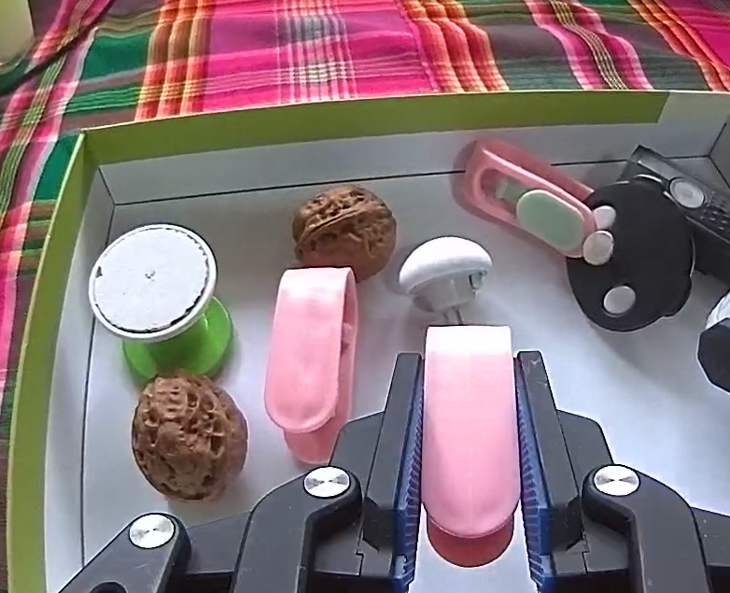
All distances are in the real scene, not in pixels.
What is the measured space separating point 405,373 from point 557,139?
11.9 centimetres

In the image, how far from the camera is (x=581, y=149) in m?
0.19

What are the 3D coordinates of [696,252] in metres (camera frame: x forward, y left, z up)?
(0.163, -0.106, 0.012)

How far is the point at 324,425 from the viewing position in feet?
0.42

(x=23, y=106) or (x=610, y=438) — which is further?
(x=23, y=106)

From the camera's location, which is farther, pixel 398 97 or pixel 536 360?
pixel 398 97

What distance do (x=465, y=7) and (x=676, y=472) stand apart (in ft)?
0.79

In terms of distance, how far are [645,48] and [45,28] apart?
333 mm

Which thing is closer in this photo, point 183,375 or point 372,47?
point 183,375

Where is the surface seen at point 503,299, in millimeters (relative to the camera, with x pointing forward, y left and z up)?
(170, -42, -1)

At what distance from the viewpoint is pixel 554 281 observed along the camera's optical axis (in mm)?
172

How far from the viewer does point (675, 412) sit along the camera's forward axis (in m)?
0.15

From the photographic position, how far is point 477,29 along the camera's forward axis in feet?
0.81

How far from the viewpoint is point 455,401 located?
104mm

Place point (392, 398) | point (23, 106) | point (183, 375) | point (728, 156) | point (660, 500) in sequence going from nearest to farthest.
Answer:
point (660, 500) → point (392, 398) → point (183, 375) → point (728, 156) → point (23, 106)

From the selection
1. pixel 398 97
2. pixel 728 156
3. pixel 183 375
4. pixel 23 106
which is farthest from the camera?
pixel 23 106

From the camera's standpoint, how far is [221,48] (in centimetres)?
24.1

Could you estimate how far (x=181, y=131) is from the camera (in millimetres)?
168

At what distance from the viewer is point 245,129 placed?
0.561 feet

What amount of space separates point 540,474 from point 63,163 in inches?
8.05

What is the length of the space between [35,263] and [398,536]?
0.526 feet

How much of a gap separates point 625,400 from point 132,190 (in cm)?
17.0

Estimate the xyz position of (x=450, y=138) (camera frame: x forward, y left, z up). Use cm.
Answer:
(18.3, -2.8, 5.2)
